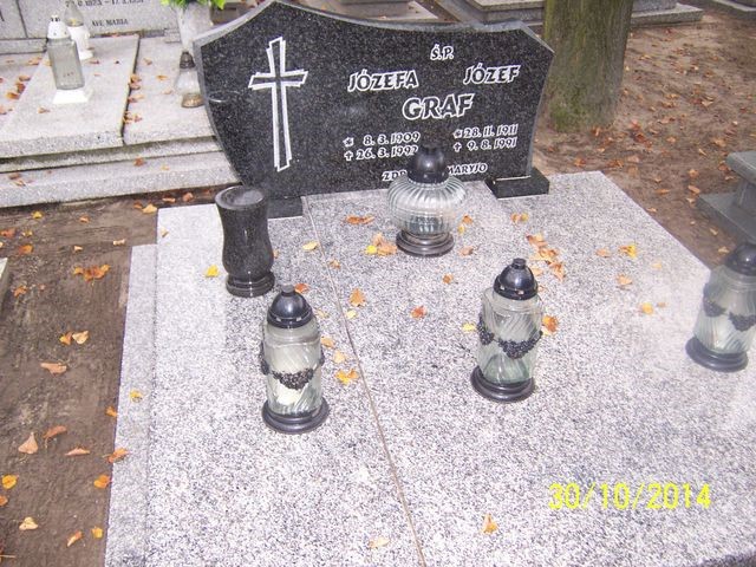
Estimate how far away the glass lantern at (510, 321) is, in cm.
157.0
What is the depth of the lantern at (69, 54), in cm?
317.0
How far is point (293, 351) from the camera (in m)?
1.403
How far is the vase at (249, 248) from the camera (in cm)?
190.2
